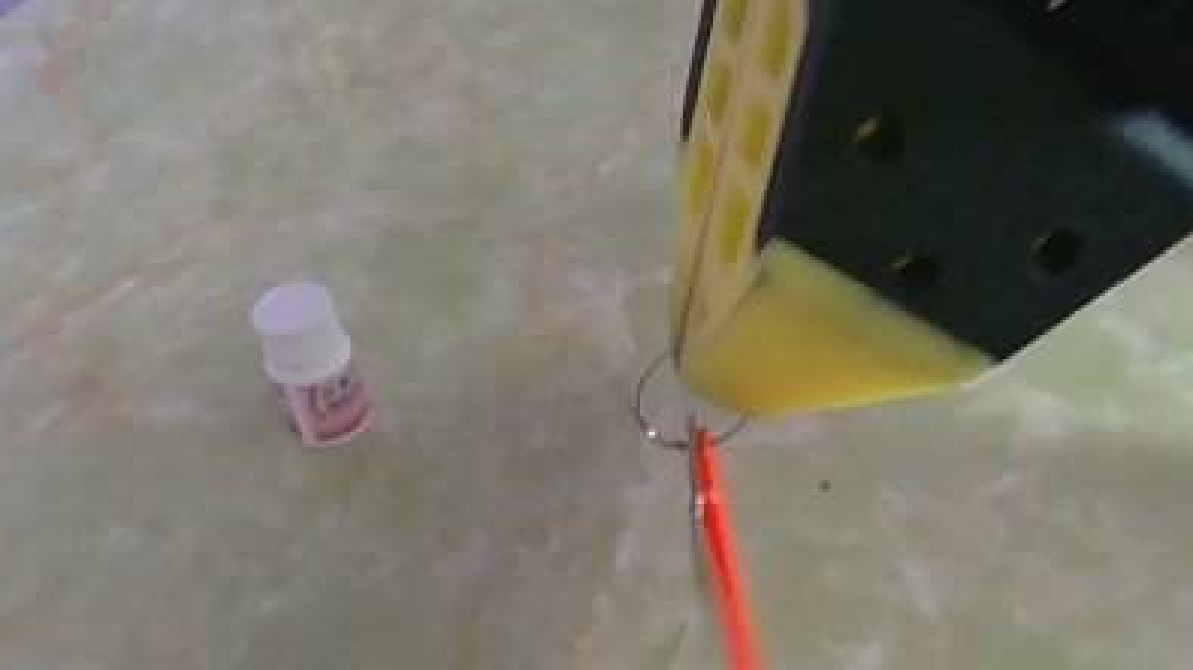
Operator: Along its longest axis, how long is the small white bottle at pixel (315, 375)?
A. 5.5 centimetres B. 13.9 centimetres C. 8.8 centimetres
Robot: A.
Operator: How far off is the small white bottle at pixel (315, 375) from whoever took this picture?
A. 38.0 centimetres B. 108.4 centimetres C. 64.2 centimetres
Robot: A.
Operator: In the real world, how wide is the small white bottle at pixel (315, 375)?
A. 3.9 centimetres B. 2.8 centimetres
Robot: B.
